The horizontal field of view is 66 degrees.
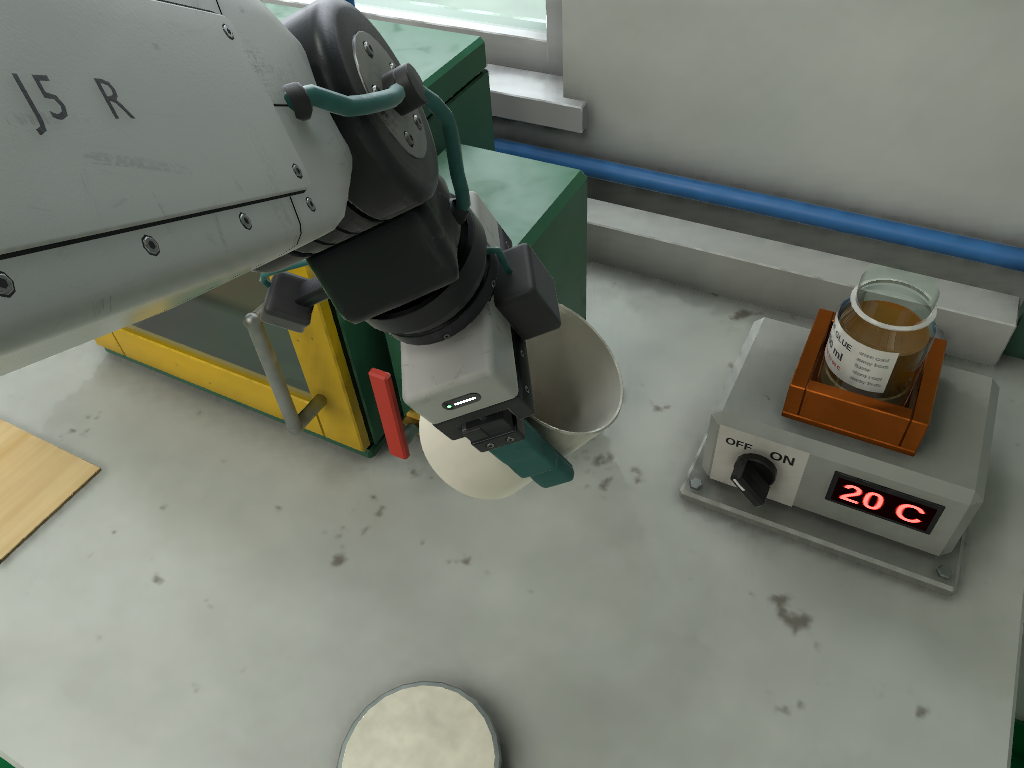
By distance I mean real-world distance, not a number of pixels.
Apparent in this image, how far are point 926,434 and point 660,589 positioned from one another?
0.772 ft

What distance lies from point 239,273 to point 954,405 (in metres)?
0.587

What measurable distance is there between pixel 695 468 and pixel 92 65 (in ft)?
1.994

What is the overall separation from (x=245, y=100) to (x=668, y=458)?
575 millimetres

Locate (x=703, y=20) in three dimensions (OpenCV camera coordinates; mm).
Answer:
(187, -355, 764)

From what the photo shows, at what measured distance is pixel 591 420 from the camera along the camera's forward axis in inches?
18.61

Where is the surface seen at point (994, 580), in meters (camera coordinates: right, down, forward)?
(0.377, 0.154, 0.612)

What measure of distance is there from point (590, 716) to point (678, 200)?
590mm

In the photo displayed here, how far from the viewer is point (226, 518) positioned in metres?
0.697

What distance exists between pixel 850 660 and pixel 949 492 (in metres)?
0.142

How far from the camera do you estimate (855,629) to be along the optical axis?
591 millimetres

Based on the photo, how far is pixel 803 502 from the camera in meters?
0.639

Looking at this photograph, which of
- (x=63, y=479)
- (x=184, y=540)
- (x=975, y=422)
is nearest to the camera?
(x=975, y=422)

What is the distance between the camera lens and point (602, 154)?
3.017 feet

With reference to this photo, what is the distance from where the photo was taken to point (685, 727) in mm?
548

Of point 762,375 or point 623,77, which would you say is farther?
point 623,77

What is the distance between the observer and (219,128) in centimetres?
18.2

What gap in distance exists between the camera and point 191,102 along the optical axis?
0.175 m

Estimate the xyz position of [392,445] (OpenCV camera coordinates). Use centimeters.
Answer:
(-10.1, 5.2, 65.9)

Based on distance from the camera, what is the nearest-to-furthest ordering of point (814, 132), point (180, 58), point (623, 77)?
point (180, 58) < point (814, 132) < point (623, 77)

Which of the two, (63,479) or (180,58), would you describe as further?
(63,479)

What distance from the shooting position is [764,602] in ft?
2.002

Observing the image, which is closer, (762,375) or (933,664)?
(933,664)
